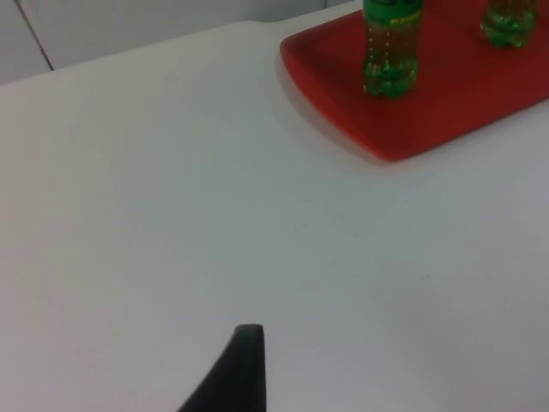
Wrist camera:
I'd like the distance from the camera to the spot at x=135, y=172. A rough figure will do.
Roughly 571 millimetres

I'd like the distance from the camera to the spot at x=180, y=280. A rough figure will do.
Roughly 478 millimetres

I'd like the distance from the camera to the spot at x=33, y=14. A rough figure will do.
Roughly 643 millimetres

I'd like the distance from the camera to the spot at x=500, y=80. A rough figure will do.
Roughly 611 millimetres

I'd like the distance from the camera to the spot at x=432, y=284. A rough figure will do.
Roughly 453 millimetres

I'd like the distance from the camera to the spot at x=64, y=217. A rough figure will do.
Roughly 539 millimetres

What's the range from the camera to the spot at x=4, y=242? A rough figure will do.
Roughly 524 millimetres

